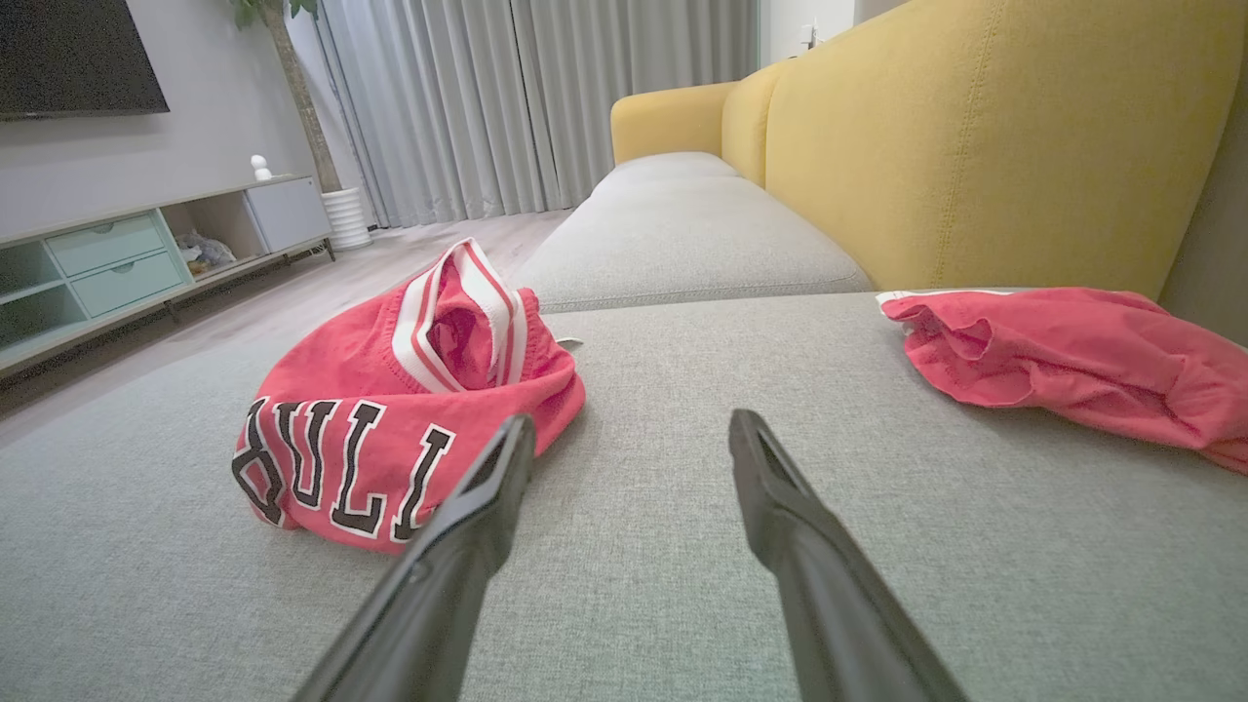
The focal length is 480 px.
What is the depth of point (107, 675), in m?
0.194
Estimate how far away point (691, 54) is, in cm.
324.3
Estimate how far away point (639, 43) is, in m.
3.228
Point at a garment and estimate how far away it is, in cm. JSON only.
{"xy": [391, 410], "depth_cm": 21.6}
